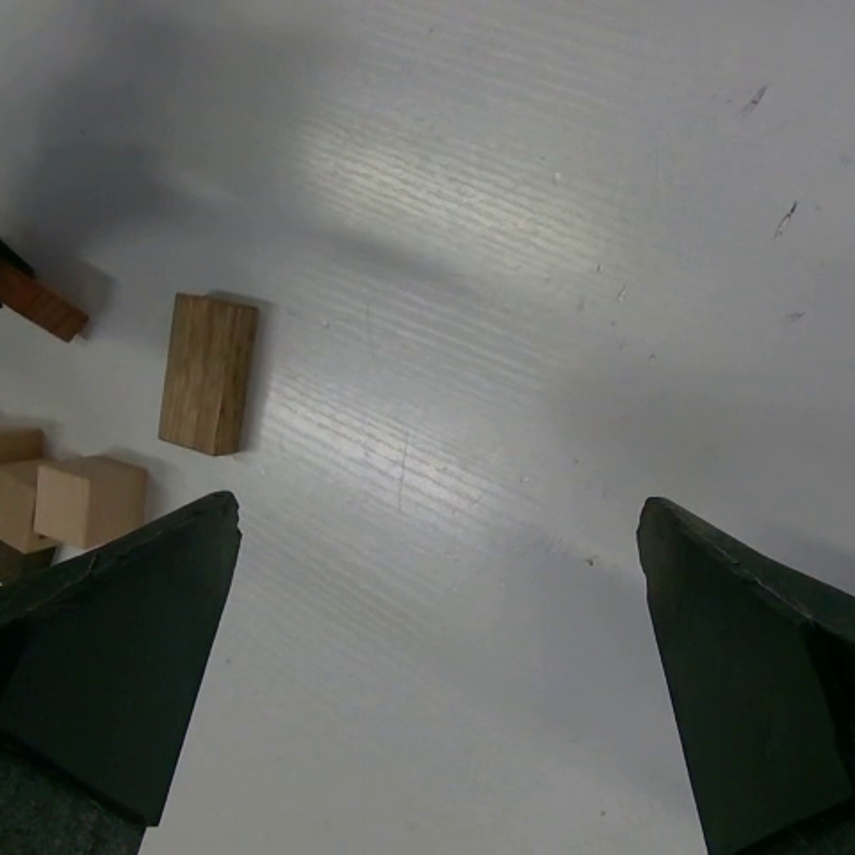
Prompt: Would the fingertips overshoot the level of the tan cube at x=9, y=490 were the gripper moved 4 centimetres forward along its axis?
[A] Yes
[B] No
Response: [B]

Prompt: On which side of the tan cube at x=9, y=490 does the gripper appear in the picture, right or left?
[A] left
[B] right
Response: [B]

